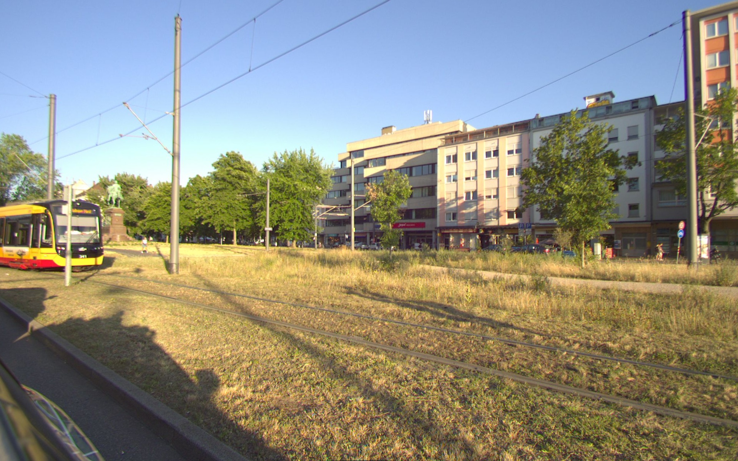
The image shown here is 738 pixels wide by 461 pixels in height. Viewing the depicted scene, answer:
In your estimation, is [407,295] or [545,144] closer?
[407,295]

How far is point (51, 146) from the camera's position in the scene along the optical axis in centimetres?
2589

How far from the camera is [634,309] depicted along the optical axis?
7.96 meters

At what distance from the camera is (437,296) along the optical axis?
10.4m

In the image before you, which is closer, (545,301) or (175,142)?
(545,301)

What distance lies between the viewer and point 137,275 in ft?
56.3

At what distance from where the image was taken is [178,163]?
17154 millimetres

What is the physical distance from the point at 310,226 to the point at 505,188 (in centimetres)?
3055

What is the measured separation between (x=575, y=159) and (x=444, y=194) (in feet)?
76.5

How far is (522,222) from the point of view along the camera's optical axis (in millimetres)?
52400

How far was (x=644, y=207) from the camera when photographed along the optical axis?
143 ft

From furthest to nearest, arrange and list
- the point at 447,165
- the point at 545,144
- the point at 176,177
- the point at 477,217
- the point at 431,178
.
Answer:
1. the point at 431,178
2. the point at 447,165
3. the point at 477,217
4. the point at 545,144
5. the point at 176,177

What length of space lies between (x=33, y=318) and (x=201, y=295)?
4177mm

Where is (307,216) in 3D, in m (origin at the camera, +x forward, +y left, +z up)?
(61.76, 8.94, 2.03)

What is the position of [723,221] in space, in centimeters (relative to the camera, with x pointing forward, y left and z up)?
(3899, -3666, 79)

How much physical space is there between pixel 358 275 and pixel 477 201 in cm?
4535

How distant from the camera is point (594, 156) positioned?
132 ft

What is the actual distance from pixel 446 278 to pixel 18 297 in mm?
12173

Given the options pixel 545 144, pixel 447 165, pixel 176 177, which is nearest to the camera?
pixel 176 177

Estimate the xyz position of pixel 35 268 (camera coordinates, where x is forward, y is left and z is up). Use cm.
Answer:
(1861, 1590, -187)

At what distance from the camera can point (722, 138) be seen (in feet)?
113

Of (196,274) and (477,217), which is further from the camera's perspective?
(477,217)

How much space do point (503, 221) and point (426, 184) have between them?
18.5 meters
